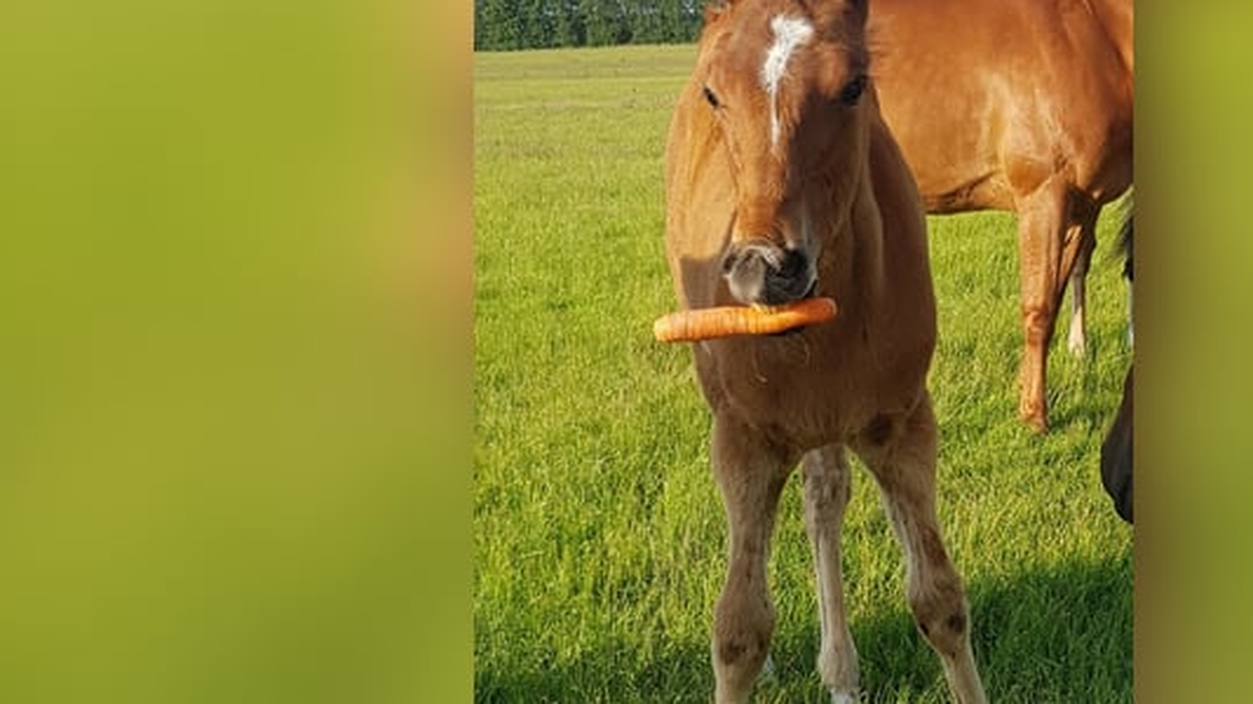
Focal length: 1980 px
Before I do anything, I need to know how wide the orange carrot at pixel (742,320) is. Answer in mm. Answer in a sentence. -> The breadth of the orange carrot at pixel (742,320) is about 32 mm.
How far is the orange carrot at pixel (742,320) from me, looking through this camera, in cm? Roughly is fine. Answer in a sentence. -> Along the camera's viewing axis, the orange carrot at pixel (742,320) is 204 cm out.
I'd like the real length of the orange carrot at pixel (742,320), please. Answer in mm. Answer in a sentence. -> The maximum extent of the orange carrot at pixel (742,320) is roughly 193 mm.
